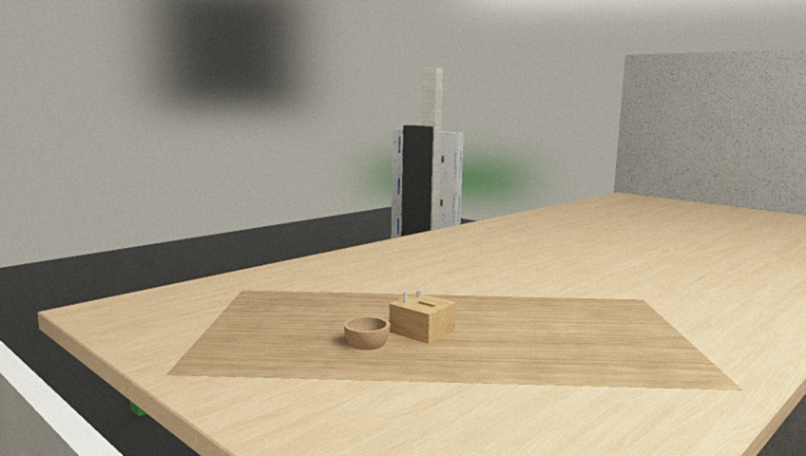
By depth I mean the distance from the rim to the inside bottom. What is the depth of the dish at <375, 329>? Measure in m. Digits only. 0.024
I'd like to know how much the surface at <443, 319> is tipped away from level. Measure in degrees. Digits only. 90
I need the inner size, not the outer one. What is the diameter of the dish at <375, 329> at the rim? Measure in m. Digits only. 0.054
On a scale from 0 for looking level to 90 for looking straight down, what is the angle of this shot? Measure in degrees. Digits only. 12
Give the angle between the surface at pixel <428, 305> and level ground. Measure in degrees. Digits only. 1
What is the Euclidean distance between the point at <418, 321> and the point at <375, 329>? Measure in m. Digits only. 0.063
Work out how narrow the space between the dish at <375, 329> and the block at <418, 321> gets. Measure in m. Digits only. 0.021
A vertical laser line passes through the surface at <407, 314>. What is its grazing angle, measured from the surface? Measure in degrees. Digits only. 0
